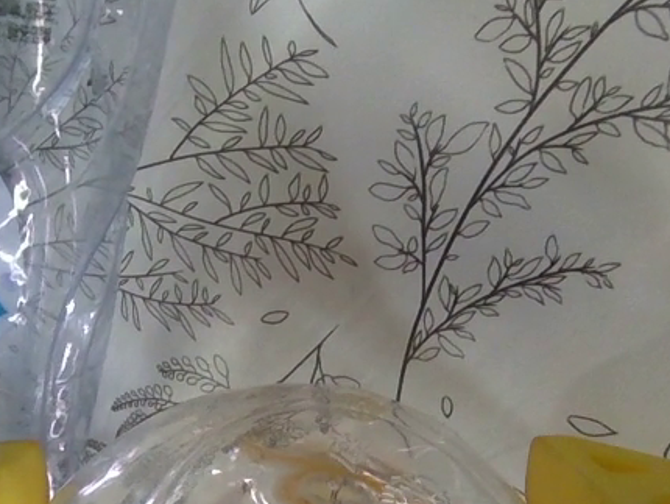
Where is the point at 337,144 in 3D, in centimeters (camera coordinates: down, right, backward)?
(-1.7, 0.0, -9.8)

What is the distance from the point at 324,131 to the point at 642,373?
0.060 meters

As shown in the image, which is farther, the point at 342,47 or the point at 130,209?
the point at 130,209

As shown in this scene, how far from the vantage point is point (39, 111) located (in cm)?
11.4

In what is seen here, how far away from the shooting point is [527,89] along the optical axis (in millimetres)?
87

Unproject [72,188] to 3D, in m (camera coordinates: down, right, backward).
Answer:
(-0.013, -0.053, -0.118)

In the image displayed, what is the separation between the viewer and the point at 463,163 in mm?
93

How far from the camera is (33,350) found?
0.136m

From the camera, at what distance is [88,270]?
12.3cm

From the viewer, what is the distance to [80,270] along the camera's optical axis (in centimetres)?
12.4

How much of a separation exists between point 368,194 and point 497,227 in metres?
0.020

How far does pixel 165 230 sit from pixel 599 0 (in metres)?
0.079

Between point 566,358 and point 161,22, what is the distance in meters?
0.086

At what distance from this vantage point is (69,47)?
0.353 ft

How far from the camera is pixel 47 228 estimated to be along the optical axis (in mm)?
123

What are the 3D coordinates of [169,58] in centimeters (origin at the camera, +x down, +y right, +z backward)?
(-3.3, -2.9, -10.2)

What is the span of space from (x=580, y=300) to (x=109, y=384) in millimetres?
97

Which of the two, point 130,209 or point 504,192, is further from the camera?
point 130,209

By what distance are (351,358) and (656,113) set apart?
6.0cm

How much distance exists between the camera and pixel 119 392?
13.1 cm
